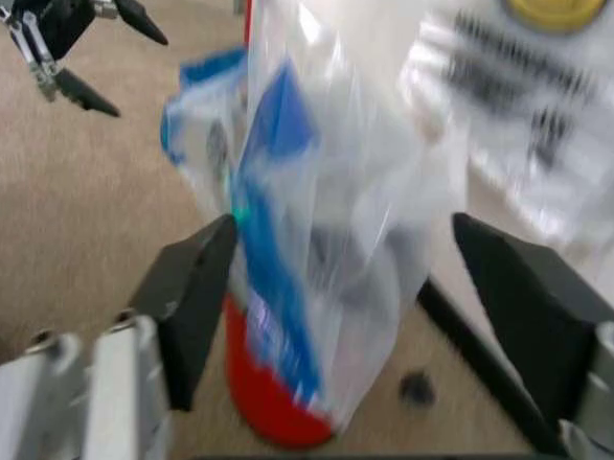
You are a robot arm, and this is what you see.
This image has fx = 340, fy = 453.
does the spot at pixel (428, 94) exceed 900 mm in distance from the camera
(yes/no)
No
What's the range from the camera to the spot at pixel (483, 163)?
Its depth is about 458 mm.
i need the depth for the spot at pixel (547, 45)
That's 389 mm.
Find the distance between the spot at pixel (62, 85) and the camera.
341 mm.
